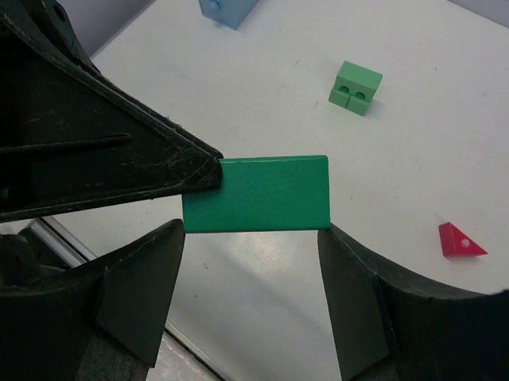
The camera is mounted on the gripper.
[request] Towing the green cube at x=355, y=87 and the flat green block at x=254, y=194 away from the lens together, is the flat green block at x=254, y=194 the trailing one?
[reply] yes
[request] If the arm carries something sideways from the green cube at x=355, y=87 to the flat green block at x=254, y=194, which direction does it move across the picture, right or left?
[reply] left
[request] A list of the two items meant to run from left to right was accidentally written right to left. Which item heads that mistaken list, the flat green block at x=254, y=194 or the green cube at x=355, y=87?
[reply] the green cube
